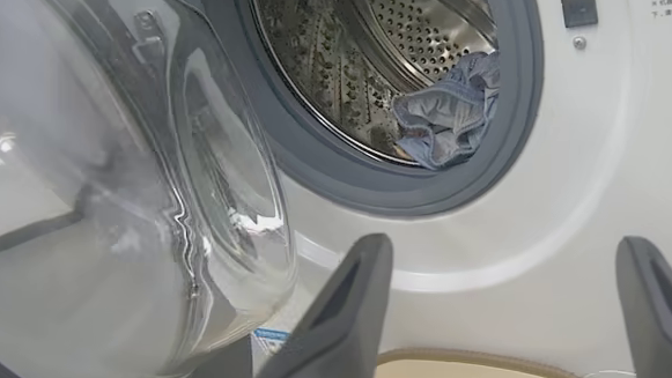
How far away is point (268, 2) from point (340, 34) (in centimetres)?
25.0

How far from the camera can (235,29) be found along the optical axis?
23.13 inches

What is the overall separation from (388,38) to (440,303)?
48.1cm

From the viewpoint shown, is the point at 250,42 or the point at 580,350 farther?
the point at 250,42

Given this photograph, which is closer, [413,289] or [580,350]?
[580,350]

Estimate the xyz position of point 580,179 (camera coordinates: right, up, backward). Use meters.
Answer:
(0.187, 0.008, -0.415)

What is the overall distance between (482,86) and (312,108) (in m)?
0.20

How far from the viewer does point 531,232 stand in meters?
0.47

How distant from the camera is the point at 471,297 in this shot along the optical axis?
0.53 meters

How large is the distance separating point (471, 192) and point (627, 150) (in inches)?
5.92

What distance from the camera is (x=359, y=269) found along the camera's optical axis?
0.10m

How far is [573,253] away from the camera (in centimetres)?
43.6

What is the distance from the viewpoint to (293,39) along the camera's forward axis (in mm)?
801

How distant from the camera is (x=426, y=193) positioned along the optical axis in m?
0.52

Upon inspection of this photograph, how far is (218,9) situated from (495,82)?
0.857 ft

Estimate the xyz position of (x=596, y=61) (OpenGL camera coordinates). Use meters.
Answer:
(0.175, 0.089, -0.363)

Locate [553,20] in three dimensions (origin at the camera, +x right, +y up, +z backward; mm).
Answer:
(144, 117, -367)

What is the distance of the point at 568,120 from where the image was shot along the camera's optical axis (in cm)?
39.7

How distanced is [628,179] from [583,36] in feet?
0.35

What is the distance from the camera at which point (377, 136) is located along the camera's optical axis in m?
0.65
